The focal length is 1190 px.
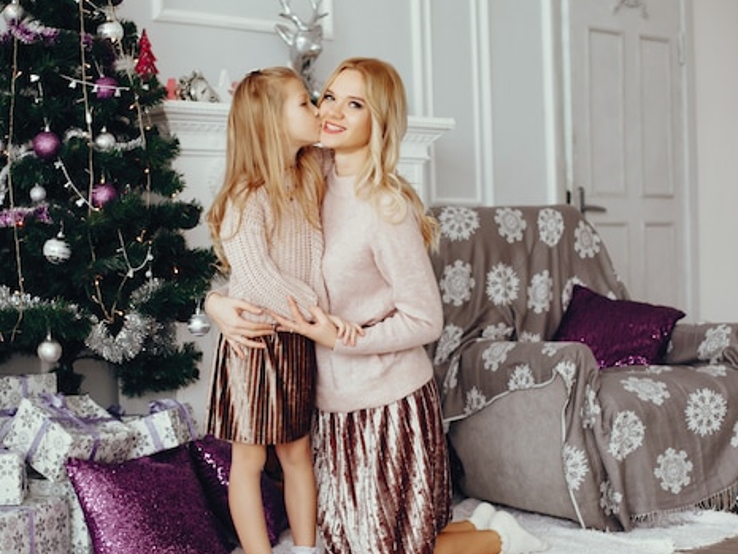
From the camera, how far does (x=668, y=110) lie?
565cm

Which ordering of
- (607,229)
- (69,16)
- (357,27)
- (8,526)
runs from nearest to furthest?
(8,526) < (69,16) < (357,27) < (607,229)

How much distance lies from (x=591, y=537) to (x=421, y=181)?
1616 mm

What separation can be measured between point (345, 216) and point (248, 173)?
23 cm

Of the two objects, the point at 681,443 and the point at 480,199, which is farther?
the point at 480,199

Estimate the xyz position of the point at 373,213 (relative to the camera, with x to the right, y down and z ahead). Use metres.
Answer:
(0.01, -0.14, 2.59)

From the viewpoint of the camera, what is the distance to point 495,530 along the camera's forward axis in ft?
9.43

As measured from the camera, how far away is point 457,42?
4.81 m

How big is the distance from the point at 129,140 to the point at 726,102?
367 centimetres

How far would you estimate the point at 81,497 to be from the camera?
2707mm

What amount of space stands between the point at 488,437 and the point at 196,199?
43.4 inches

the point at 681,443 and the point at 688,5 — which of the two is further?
the point at 688,5

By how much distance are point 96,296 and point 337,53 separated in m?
1.66

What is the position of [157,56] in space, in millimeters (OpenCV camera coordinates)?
(-685, -716, 3867)

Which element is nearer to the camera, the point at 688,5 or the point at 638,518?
the point at 638,518

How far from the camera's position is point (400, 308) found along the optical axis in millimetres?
2573

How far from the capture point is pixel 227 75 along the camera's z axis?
12.9 feet

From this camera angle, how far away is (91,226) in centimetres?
303

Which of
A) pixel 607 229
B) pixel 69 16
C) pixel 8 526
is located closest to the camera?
pixel 8 526

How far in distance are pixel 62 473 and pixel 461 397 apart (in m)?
1.24

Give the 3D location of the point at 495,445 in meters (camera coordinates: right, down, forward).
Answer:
(0.36, 0.48, 3.42)

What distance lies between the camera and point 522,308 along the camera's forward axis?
386 centimetres

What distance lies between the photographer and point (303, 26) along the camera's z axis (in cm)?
406
